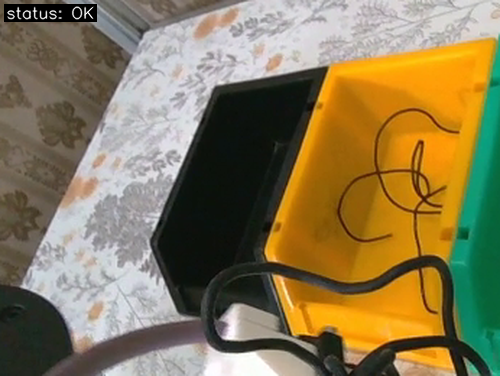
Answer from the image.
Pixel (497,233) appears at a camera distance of 273 millimetres.
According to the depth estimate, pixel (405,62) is 342 millimetres from the camera.
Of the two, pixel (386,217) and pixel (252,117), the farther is pixel (252,117).
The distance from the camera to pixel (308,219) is 358 millimetres.
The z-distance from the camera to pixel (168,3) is 828 millimetres.
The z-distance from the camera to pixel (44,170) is 815 millimetres.
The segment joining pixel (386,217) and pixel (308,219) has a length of 66 millimetres.
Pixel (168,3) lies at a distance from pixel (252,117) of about 414 millimetres.
